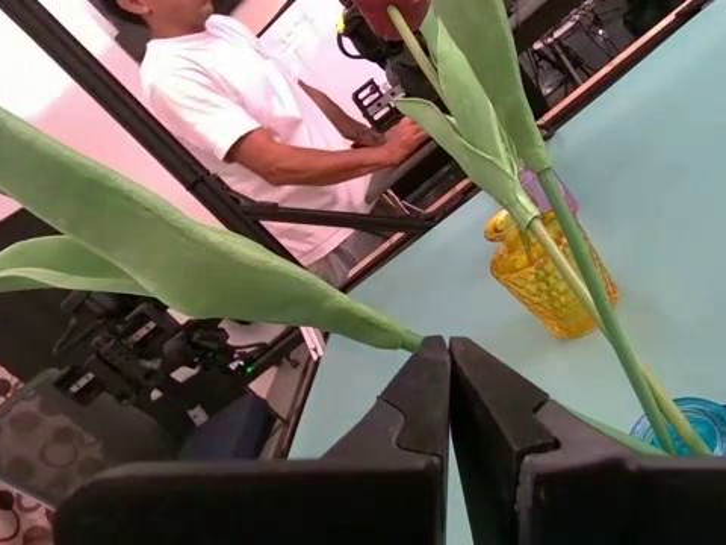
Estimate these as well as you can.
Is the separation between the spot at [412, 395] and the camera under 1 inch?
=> Nope.
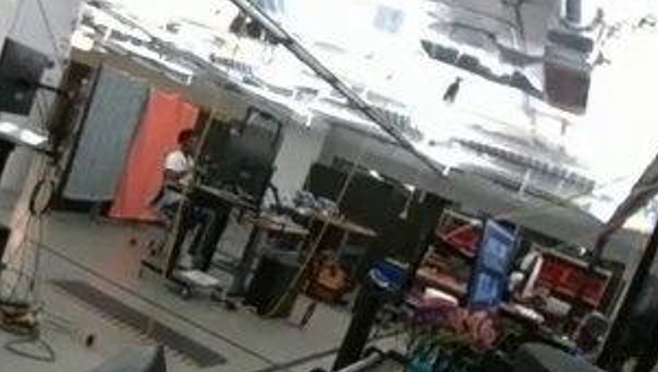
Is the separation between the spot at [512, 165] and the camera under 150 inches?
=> Nope.
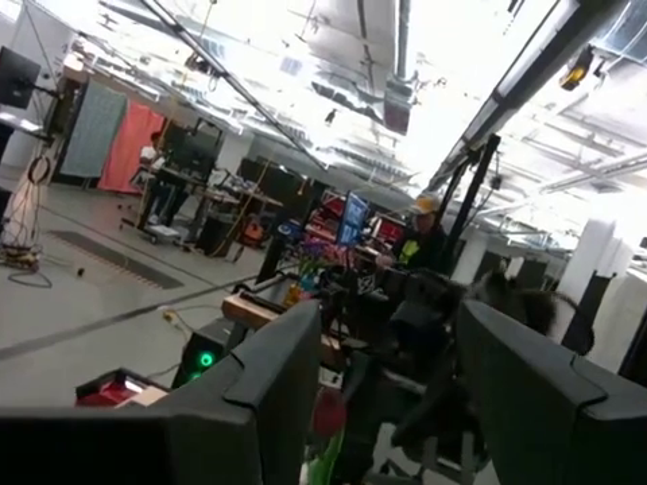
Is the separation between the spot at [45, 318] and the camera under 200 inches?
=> Yep.
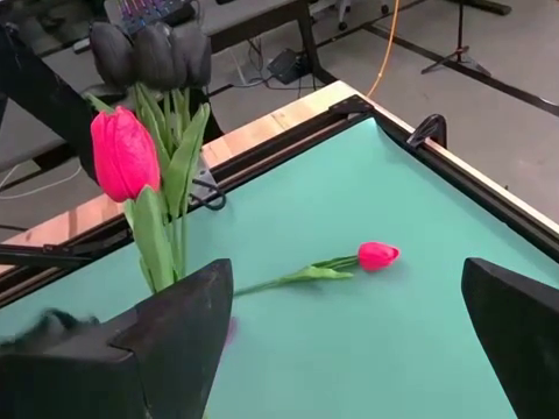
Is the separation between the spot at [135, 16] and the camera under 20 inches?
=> Nope.
